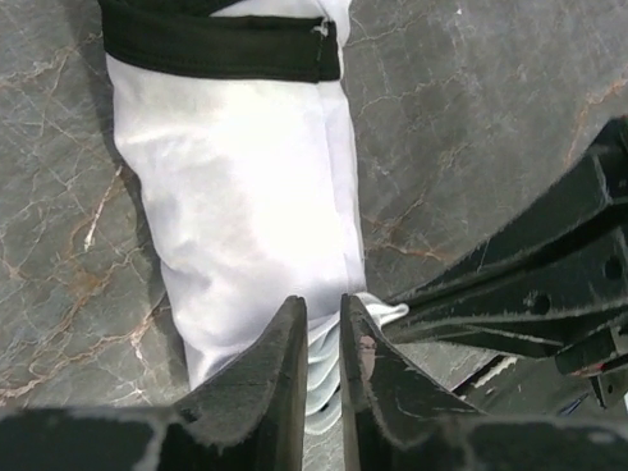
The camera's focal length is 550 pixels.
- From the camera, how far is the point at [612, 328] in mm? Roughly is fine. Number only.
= 198
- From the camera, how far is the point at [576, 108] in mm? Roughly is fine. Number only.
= 361
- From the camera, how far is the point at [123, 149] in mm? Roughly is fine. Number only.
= 201
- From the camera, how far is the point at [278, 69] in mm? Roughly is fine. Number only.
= 208
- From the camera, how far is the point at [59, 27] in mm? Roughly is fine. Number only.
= 198
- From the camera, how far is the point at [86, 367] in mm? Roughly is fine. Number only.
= 203
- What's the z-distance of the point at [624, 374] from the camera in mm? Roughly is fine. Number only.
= 382
